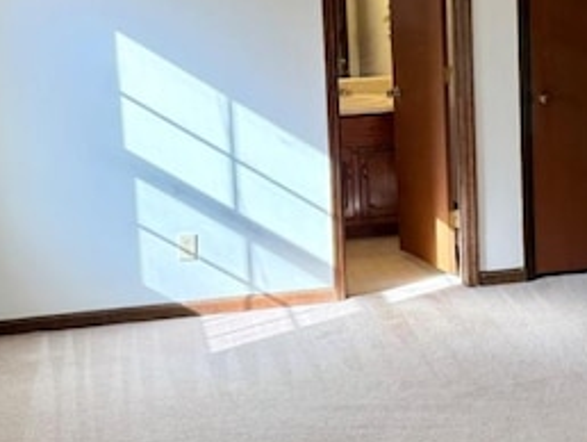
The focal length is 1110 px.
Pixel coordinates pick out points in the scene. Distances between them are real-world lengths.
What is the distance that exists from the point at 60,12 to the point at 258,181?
1.13 meters

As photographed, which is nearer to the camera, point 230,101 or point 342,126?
point 230,101

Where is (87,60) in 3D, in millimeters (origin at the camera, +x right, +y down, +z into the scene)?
(-879, -692, 4835)

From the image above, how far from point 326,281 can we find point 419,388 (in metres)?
1.20

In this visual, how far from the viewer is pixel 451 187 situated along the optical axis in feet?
17.6

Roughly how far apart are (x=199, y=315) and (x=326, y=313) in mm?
577

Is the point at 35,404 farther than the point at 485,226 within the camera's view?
No

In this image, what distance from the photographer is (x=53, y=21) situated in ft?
15.7

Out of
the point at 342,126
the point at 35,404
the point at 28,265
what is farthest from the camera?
the point at 342,126

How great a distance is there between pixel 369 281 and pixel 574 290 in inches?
39.8

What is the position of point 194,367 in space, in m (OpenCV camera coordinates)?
(-0.38, 0.57, 4.49)

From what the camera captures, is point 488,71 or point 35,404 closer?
point 35,404

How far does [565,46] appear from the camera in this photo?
5.13 m

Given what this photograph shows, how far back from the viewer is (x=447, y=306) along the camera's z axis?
505 cm

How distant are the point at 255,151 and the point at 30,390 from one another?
141 cm

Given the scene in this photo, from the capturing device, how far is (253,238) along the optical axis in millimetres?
5117

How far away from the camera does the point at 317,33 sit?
4939mm

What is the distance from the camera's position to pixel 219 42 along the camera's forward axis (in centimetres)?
488

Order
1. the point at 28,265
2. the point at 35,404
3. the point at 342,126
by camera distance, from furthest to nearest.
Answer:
the point at 342,126 > the point at 28,265 > the point at 35,404

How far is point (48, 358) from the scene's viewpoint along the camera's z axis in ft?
15.4

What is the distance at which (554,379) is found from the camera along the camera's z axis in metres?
4.09

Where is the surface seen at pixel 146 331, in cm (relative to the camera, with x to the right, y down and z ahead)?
(-63, 47, 498)

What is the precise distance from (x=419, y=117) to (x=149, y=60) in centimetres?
150
